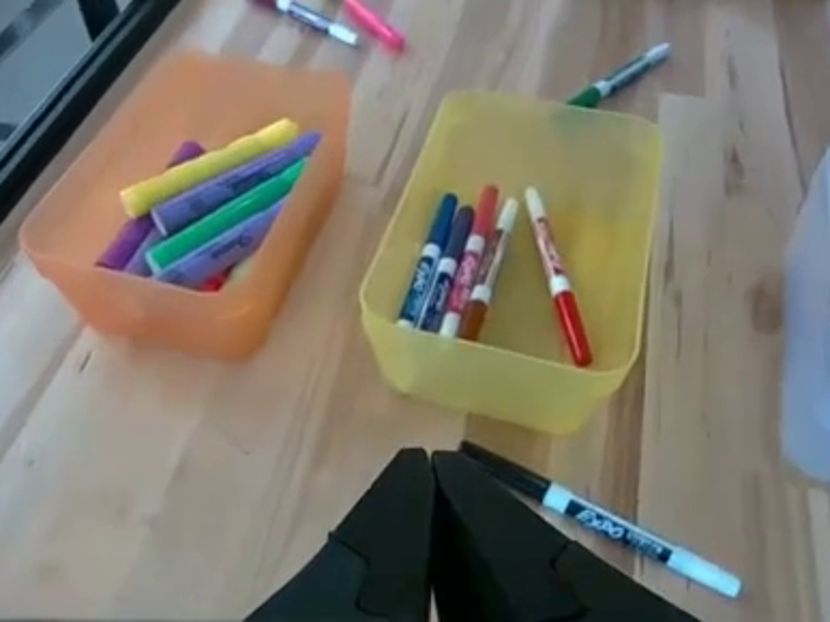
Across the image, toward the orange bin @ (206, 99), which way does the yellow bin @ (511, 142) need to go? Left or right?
left
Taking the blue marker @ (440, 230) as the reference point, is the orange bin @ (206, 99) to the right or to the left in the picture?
left
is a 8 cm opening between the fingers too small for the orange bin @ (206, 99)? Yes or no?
yes
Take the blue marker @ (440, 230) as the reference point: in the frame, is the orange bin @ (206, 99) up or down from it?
up
